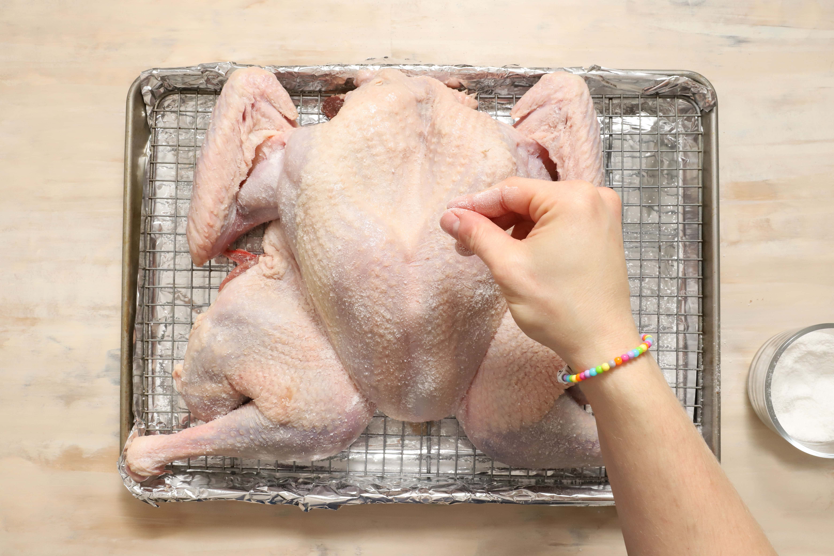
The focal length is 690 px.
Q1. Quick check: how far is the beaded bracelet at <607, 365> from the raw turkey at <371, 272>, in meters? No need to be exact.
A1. 0.17

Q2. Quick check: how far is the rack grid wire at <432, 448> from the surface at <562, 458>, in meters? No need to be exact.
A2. 0.12

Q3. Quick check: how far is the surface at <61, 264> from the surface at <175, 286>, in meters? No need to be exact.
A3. 0.10

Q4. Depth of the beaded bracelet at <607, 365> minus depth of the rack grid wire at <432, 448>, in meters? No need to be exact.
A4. -0.20

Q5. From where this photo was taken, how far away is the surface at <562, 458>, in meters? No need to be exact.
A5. 0.52

